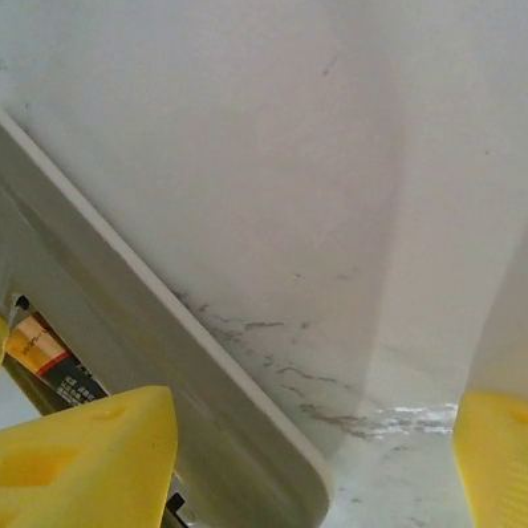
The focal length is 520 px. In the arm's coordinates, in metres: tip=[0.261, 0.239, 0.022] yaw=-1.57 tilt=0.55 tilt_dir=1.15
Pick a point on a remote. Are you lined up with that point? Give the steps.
Remote: at (117, 316)
Going straight down, the gripper lands at: (347, 385)
Error right in the picture ≈ -0.037 m
Error up in the picture ≈ 0.015 m
Picture right, in the arm's axes = (cos(yaw), sin(yaw)) = (cos(-1.57), sin(-1.57)) = (0.001, -1.000)
Picture up, in the arm's axes = (-sin(yaw), cos(yaw)) = (1.000, 0.001)
Move = error right · picture right + error up · picture up = -0.037 · (0.001, -1.000) + 0.015 · (1.000, 0.001) = (0.015, 0.037) m
Target = tip + move = (0.261, 0.239) + (0.015, 0.037) = (0.276, 0.276) m
Distance to move = √(0.015² + 0.037²) = 0.040 m
Lined up (within 0.02 m)? 0.040 ≥ 0.02, so no
